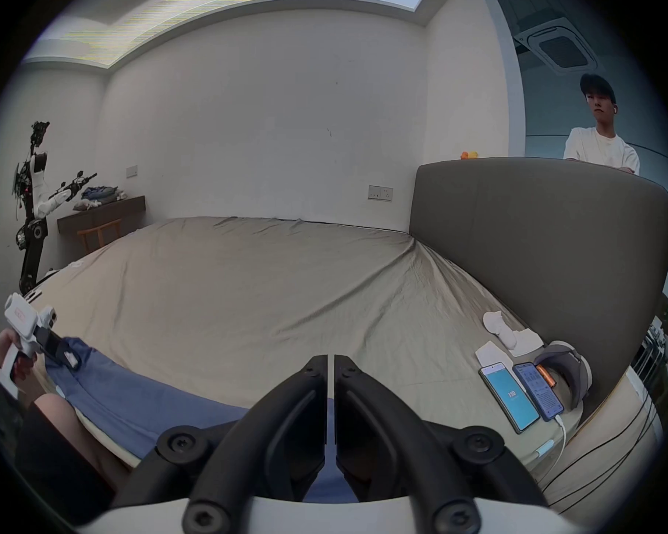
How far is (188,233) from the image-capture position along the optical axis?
3.248 feet

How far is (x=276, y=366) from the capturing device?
12.20 inches

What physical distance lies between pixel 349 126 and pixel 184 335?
4.712ft

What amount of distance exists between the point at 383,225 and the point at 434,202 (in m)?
0.474

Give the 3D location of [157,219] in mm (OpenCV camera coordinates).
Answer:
(-1518, -426, 1358)

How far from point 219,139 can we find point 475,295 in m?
1.727

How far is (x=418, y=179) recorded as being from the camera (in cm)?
126.6

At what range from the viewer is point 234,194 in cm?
133.9

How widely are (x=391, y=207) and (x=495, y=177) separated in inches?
34.57

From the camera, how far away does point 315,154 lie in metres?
1.269

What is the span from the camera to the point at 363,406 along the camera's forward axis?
2.57 inches

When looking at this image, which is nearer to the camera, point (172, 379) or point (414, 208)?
point (172, 379)

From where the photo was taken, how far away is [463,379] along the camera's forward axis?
0.296 m

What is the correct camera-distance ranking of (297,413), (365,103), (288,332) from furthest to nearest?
(365,103) → (288,332) → (297,413)

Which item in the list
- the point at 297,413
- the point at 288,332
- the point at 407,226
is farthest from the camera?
the point at 407,226

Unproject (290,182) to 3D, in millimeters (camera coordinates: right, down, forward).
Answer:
(-291, -574, 1333)

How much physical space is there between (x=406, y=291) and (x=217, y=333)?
1.645 ft

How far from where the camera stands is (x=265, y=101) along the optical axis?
1.093 m

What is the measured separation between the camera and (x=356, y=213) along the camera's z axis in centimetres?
143.2

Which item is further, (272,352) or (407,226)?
(407,226)

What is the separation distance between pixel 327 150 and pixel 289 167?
0.281 m

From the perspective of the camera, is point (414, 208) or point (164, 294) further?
point (414, 208)

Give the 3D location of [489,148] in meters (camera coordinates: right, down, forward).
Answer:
(0.656, -0.504, 0.630)
